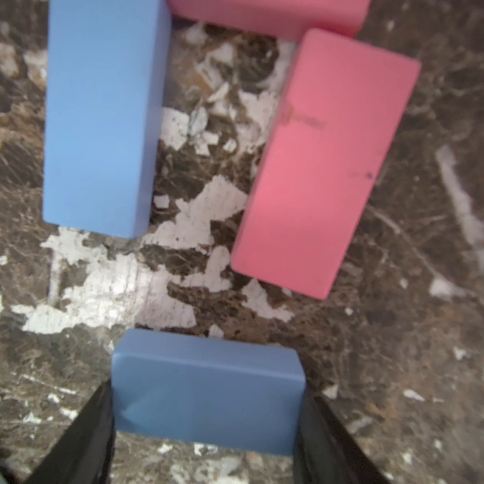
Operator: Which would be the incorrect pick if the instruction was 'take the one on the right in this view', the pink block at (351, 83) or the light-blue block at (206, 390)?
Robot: the light-blue block
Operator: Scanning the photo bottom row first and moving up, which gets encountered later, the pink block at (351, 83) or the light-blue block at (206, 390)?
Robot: the pink block
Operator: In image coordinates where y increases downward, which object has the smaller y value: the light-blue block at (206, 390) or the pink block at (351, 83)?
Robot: the pink block
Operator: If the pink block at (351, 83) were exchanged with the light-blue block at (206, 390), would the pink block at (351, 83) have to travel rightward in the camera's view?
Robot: no
